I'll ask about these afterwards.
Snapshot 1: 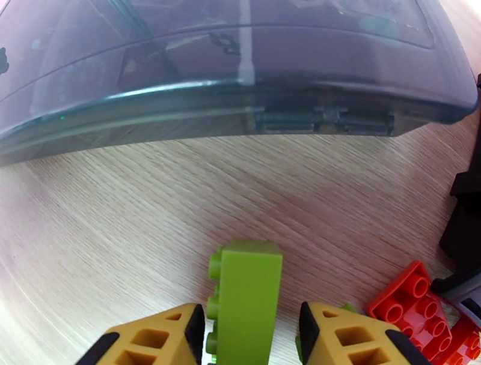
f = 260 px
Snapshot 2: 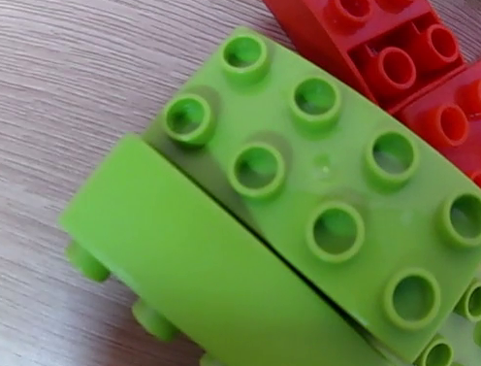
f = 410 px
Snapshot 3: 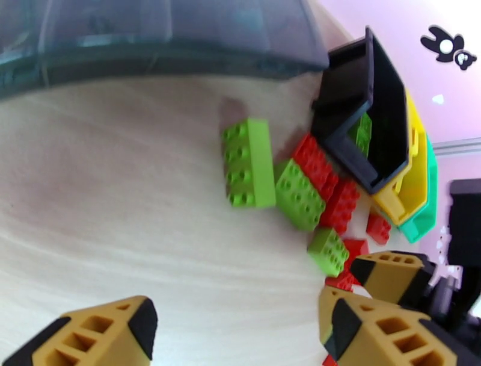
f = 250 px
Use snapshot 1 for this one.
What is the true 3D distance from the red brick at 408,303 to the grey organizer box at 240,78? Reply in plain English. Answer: A straight line from the red brick at 408,303 to the grey organizer box at 240,78 would be 11 cm long.
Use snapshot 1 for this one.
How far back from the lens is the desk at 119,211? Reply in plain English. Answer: Seen from the camera, the desk at 119,211 lies at a depth of 11 cm.
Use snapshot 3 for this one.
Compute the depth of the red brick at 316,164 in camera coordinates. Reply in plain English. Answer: Seen from the camera, the red brick at 316,164 lies at a depth of 24 cm.
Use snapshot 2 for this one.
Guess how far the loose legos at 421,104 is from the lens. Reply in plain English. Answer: Relative to the camera, the loose legos at 421,104 sits at a depth of 8 cm.
